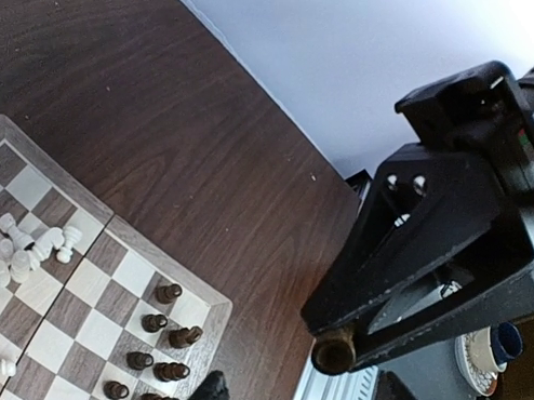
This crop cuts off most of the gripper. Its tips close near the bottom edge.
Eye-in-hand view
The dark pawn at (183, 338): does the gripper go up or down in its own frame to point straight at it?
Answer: down
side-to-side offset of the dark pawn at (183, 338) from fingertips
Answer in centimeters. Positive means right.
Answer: -9.5
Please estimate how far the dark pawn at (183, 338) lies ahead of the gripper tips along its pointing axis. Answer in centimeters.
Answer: 13.4
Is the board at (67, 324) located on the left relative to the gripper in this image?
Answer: yes
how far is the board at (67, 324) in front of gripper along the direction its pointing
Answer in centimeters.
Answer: 10.1
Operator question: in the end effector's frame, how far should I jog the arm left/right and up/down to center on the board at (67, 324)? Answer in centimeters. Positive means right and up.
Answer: -17.5, -9.0
